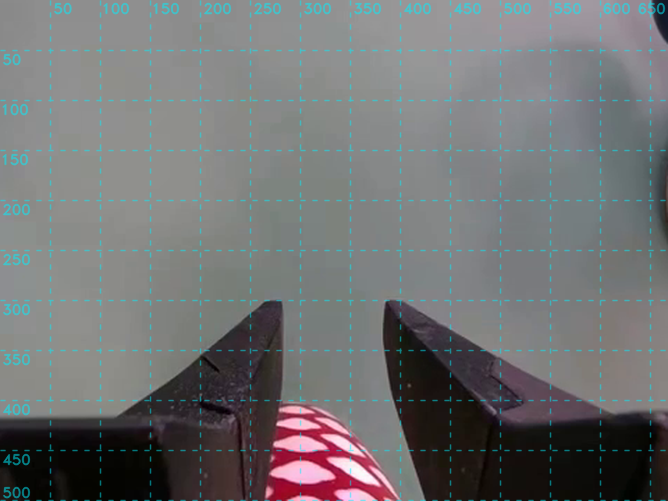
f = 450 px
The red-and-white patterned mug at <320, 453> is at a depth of 5.4 inches.
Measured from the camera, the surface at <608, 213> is 7.7 inches away.
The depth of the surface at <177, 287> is 7.2 inches.
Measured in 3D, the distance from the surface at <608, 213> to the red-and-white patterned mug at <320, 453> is 6.0 inches.
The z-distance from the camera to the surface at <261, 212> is 7.2 inches.
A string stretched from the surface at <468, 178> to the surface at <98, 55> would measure 6.2 inches.
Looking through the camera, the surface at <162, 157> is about 7.0 inches away.
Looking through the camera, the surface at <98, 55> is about 6.8 inches away.
